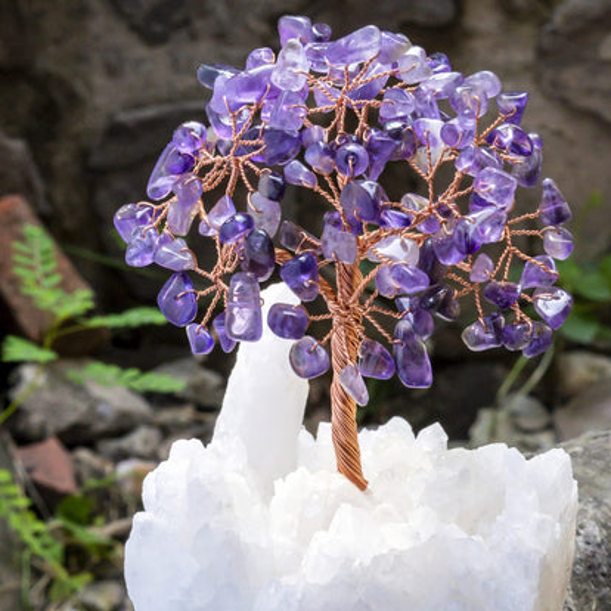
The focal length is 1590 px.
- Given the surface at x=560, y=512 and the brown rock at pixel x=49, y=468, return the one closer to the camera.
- the surface at x=560, y=512
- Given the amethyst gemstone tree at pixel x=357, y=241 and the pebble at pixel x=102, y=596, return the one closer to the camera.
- the amethyst gemstone tree
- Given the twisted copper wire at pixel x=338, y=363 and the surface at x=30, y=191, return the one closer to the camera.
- the twisted copper wire at pixel x=338, y=363
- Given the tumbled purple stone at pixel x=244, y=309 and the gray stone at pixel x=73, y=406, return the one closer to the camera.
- the tumbled purple stone
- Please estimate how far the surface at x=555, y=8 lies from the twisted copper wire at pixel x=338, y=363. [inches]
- 18.2 in
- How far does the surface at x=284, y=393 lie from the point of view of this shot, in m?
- 0.390 m
